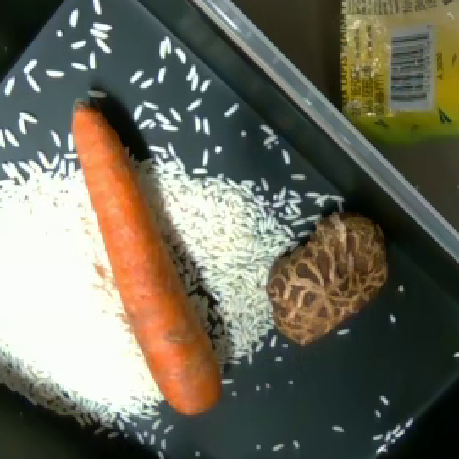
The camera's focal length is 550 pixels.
camera-to-carrot distance	23.0 centimetres
the carrot grasp width	2.3 centimetres
longest side of the carrot	13.1 centimetres
